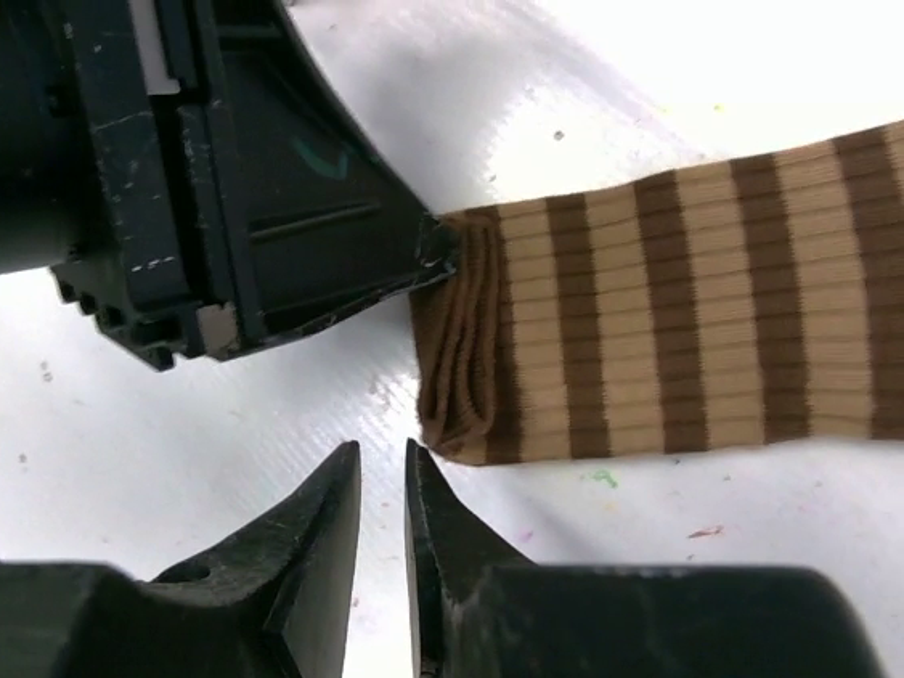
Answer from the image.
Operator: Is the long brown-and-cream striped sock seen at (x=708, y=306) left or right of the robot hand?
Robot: right
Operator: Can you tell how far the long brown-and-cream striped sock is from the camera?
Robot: 0.172 m
